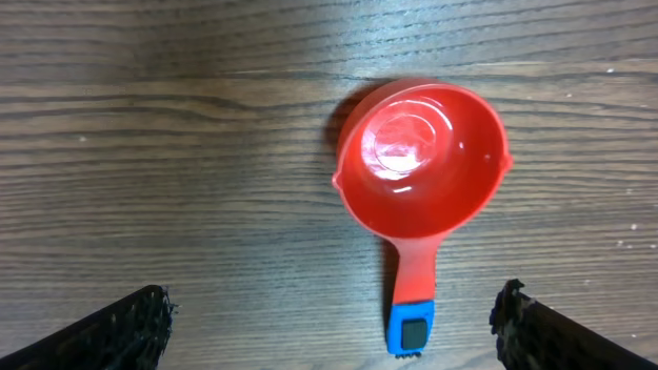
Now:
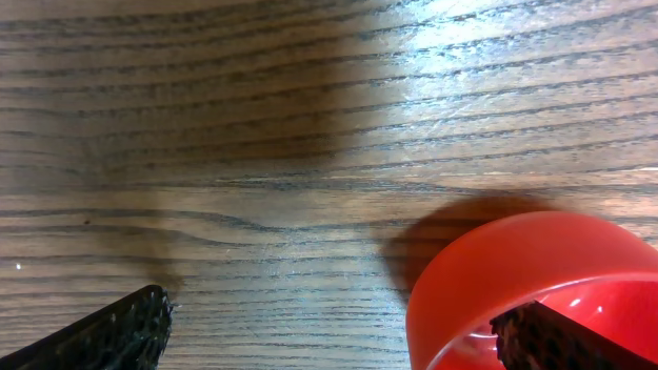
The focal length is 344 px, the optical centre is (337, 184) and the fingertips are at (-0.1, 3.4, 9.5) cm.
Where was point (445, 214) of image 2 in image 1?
[359, 96]
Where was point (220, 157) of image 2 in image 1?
[218, 57]
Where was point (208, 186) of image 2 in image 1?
[211, 77]
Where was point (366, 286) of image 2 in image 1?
[313, 151]
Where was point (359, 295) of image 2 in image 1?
[309, 158]
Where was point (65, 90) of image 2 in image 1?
[125, 12]
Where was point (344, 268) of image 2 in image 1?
[298, 137]
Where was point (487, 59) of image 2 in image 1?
out of view
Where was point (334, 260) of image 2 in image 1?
[291, 130]
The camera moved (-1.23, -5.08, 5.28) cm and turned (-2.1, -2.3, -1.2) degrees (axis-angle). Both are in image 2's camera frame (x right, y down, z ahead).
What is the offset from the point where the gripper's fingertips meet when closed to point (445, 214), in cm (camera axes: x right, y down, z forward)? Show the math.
Same point in image 1: (359, 96)
Lens distortion: small
Corrected for the turn = (359, 96) rotated by (2.1, 2.3, 1.2) degrees = (375, 83)
Disparity in y = 83 - 214 = -131 px
Pixels from centre = 83 - 184 = -101 px
Depth = (focal length * move down - pixels from centre * move ahead) / disparity = (344 * (-5.08) - (-101) * 5.28) / (-131) = (-1747.52 - (-533.28)) / (-131) = -1214.24 / (-131) = 9.3 cm
Right of the camera = (x - centre x) * depth / focal length = (445 - 337) * 9.3 / 344 = 2.9 cm
Down from the camera = (y - centre y) * depth / focal length = (214 - 184) * 9.3 / 344 = 0.8 cm
Offset = (right, down, depth) - fingertips = (2.9, 0.8, 9.3) - (-0.1, 3.4, 9.5) = (3.0, -2.6, -0.2) cm
Between the fingers? no
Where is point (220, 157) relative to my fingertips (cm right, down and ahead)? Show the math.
Same point in image 1: (218, 57)
Lens distortion: small
Corrected for the turn = (218, 57) rotated by (2.1, 2.3, 1.2) degrees = (234, 42)
Disparity in y = 42 - 157 = -115 px
Pixels from centre = 42 - 184 = -142 px
Depth = (focal length * move down - pixels from centre * move ahead) / disparity = (344 * (-5.08) - (-142) * 5.28) / (-115) = (-1747.52 - (-749.76)) / (-115) = -997.76 / (-115) = 8.7 cm
Right of the camera = (x - centre x) * depth / focal length = (220 - 337) * 8.7 / 344 = -3.0 cm
Down from the camera = (y - centre y) * depth / focal length = (157 - 184) * 8.7 / 344 = -0.7 cm
Offset = (right, down, depth) - fingertips = (-3.0, -0.7, 8.7) - (-0.1, 3.4, 9.5) = (-2.9, -4.1, -0.8) cm
Between the fingers? no
